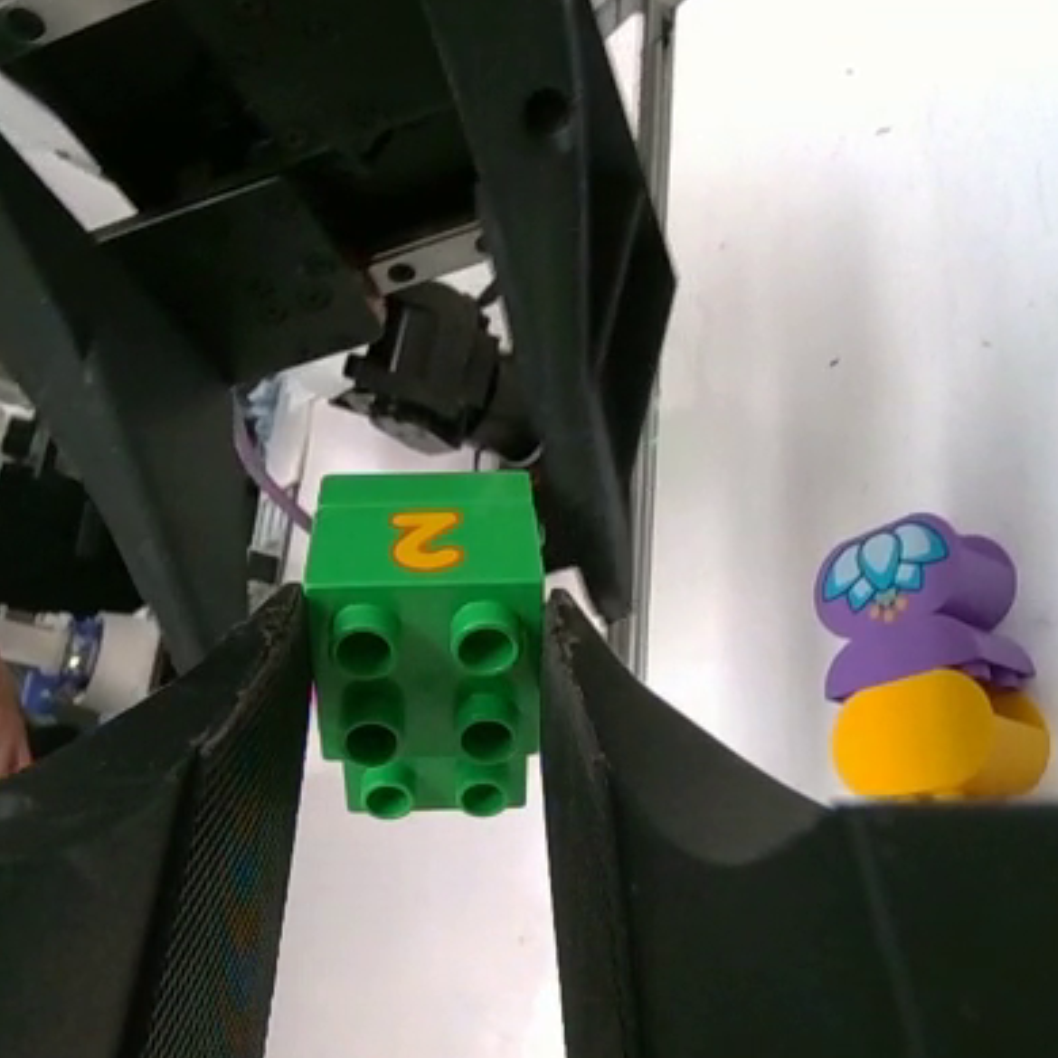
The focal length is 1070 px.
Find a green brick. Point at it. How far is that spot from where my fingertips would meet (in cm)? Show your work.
Where the fingertips would meet: pixel (430, 603), depth ≈ 14.9 cm
Green brick: pixel (424, 657), depth ≈ 14.3 cm
Forward = object depth - fingertip depth = 14.3 - 14.9 = -0.6 cm
Right of the fingertips ≈ -0.1 cm
Down from the fingertips ≈ 0.7 cm
Straight-line distance = sqrt(forward^2 + right^2 + down^2) = sqrt((-0.6)^2 + (-0.1)^2 + 0.7^2) = 0.9 cm
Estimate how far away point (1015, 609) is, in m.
0.37
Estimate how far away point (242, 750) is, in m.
0.10
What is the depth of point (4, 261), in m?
0.18
